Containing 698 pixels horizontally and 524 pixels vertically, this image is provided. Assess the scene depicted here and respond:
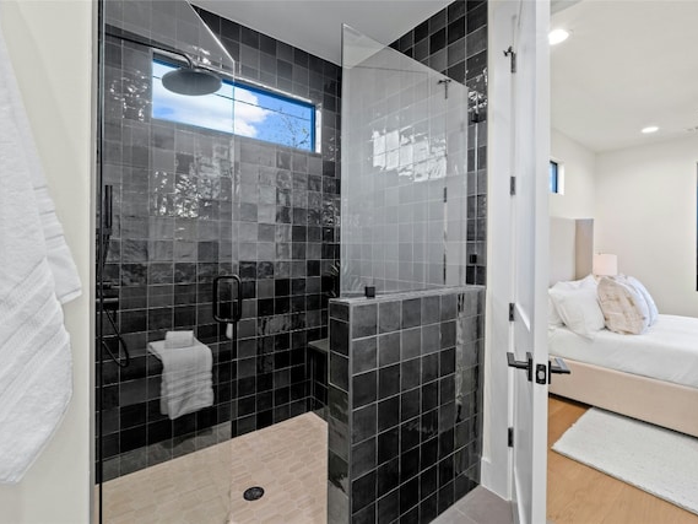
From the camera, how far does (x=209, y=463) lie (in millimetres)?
1587

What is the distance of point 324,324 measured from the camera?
2.88 m

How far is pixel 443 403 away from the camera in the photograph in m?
1.70

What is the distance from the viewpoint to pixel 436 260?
189 cm

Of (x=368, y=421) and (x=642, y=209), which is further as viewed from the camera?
(x=642, y=209)

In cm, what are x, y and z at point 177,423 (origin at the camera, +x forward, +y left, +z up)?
(151, 77, -73)

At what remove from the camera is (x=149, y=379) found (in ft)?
4.90

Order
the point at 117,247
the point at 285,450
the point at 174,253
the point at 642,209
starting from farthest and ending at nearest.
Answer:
the point at 642,209
the point at 285,450
the point at 174,253
the point at 117,247

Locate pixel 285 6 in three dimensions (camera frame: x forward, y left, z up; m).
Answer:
(2.19, 0.42, 1.67)

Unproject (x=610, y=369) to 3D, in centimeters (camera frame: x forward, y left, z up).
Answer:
(278, -217, -90)

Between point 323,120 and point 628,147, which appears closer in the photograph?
point 323,120

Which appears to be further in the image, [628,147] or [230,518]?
[628,147]

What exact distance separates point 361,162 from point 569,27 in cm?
188

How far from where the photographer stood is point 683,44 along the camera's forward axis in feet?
7.79

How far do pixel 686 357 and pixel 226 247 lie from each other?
10.8ft

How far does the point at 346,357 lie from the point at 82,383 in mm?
861

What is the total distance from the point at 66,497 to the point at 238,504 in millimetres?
1360

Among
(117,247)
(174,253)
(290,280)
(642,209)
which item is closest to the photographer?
(117,247)

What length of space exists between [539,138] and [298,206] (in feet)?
6.27

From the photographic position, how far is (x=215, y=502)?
5.12ft

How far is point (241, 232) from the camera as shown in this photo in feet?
7.87

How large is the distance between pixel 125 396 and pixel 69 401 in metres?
0.97

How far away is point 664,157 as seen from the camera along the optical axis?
430 centimetres
